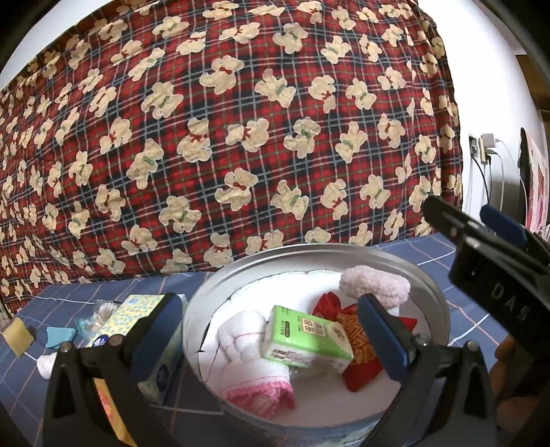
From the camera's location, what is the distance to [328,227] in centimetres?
41.6

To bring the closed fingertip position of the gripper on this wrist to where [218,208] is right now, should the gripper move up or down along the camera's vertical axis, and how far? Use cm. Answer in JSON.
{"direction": "up", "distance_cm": 8.1}

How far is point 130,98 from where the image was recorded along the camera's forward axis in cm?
25.5

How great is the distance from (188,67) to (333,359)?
44.4 cm

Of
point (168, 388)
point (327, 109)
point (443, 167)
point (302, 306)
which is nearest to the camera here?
point (168, 388)

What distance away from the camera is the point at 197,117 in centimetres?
29.5

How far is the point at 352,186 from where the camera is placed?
39.3 cm

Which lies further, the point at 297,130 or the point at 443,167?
the point at 443,167

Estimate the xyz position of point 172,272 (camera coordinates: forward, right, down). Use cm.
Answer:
(39.6, -19.9, 7.7)

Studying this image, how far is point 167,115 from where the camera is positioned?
281 millimetres

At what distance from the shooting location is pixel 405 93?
321mm

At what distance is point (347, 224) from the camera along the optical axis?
1.373 feet

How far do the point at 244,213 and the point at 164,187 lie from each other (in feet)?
0.496

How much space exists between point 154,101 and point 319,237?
0.409m

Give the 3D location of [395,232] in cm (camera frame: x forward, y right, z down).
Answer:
(43.7, 30.2, -0.7)

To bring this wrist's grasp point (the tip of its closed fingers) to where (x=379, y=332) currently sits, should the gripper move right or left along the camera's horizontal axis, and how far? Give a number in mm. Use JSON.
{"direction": "right", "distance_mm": 50}

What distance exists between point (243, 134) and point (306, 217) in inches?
7.69

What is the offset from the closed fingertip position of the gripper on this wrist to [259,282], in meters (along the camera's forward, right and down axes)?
(0.183, -0.014, 0.036)

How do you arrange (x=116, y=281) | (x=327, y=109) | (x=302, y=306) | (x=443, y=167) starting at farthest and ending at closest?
(x=443, y=167), (x=116, y=281), (x=327, y=109), (x=302, y=306)

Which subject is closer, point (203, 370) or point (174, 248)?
point (203, 370)

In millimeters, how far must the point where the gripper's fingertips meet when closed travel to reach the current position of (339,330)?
85

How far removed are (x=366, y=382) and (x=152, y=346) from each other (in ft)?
0.544

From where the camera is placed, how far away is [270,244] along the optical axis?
16.14 inches

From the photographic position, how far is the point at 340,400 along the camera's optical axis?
12.8cm

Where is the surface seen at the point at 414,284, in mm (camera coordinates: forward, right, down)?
(213, 183, 62)

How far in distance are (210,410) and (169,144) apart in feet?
1.211
